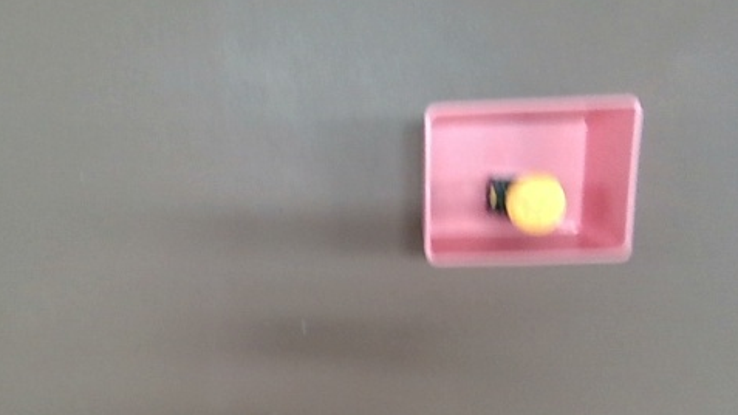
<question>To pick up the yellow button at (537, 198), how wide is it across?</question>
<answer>It's about 1.5 inches across.</answer>
